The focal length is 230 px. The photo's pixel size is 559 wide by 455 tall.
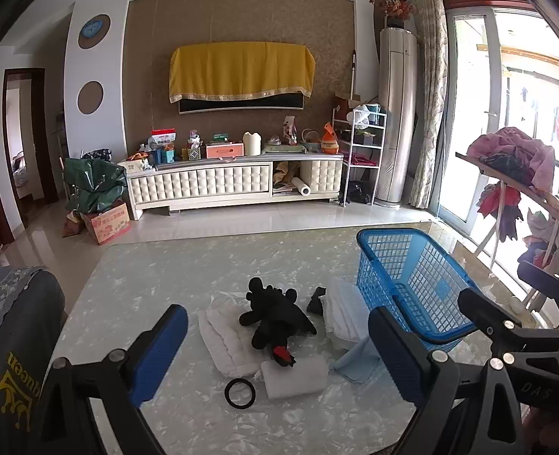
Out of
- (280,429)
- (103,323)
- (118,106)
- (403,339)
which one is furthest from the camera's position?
(118,106)

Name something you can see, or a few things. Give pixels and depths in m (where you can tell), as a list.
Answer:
- white quilted padded cloth (224, 342): 0.329 m
- pale marbled glass tabletop (159, 281)

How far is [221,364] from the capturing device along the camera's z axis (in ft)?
0.968

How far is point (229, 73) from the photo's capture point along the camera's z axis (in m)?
1.472

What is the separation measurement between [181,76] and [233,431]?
196.8cm

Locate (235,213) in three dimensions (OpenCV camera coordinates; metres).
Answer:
(-0.325, -0.107, 1.682)

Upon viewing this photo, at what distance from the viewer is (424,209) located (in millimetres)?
1925

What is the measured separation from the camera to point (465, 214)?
60.23 inches

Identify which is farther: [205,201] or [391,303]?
[205,201]

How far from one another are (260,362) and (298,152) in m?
1.563

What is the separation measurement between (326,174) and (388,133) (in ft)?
2.201

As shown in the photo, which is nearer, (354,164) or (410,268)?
(410,268)

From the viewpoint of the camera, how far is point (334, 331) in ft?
0.999

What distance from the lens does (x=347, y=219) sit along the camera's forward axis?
168.0cm

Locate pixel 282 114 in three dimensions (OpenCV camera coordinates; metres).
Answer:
(0.025, -0.936, 1.760)

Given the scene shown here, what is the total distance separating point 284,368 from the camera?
0.288 m

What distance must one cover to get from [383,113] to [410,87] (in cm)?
37.5

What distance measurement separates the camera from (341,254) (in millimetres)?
565
